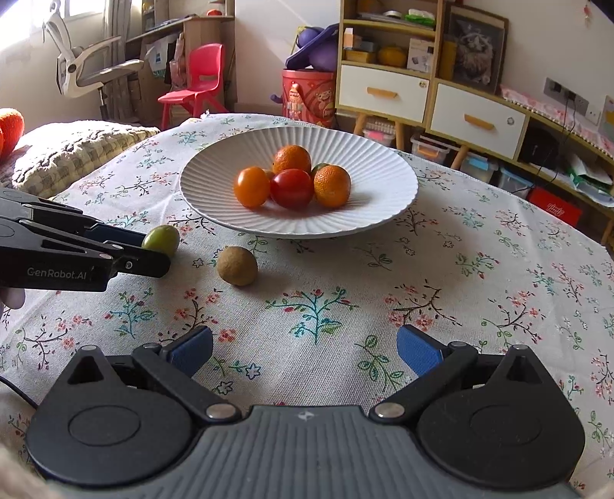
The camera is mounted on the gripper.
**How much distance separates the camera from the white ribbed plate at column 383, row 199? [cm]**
approx. 22.4 centimetres

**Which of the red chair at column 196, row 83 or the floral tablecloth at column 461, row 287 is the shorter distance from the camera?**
the floral tablecloth

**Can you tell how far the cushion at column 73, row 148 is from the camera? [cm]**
approx. 31.5 centimetres

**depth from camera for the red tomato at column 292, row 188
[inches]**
approx. 9.0 inches

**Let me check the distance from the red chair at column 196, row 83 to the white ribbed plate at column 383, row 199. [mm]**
approx. 1515 millimetres

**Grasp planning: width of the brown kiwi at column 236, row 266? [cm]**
approx. 2.7 centimetres

